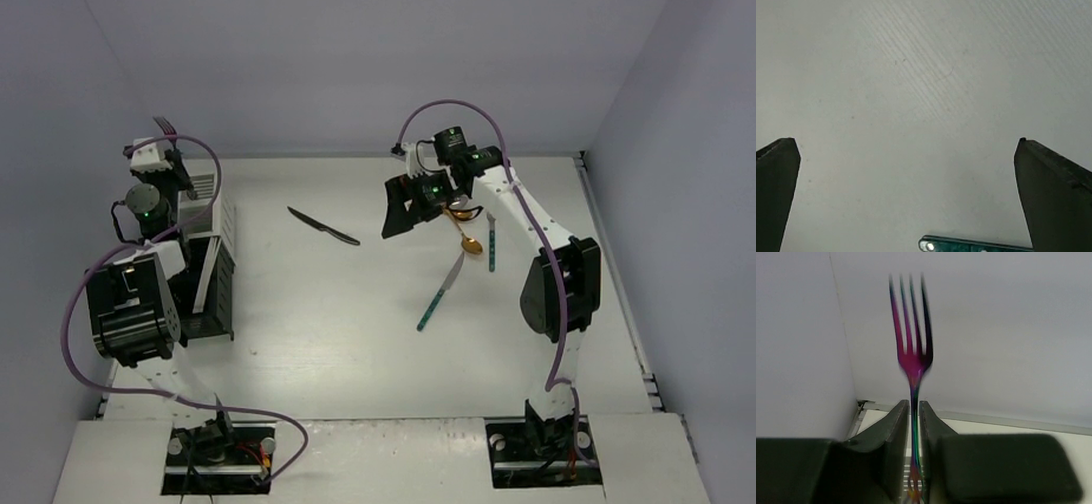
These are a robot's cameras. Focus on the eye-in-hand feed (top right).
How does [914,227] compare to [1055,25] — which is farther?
[914,227]

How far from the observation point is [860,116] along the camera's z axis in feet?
1.190

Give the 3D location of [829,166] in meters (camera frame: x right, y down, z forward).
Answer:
(-0.089, 0.037, 0.392)

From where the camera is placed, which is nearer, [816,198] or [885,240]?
[885,240]

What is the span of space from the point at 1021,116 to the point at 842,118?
16.1cm

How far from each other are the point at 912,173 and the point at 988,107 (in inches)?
3.50

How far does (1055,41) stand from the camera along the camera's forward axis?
0.274m

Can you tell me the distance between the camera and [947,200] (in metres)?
0.339

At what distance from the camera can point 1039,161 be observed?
0.124m

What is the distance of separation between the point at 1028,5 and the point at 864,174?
20.0 cm

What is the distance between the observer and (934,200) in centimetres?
34.5

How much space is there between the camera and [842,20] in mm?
350

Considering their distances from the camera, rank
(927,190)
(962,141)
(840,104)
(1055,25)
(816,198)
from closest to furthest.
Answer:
(1055,25) → (962,141) → (927,190) → (840,104) → (816,198)

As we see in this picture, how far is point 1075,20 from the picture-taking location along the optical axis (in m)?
0.265

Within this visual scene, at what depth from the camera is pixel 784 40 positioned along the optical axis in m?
0.387

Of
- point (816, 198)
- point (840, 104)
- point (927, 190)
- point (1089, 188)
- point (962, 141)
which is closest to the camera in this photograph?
point (1089, 188)

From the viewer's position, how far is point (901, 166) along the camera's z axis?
0.352m

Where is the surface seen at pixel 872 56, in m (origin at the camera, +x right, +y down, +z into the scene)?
(-0.043, -0.058, 0.344)

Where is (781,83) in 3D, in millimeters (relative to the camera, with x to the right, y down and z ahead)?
(-140, -41, 401)

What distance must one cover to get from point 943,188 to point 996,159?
53 mm

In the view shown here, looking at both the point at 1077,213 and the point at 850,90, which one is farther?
the point at 850,90

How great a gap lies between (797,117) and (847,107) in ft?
0.208

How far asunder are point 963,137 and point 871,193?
0.107m
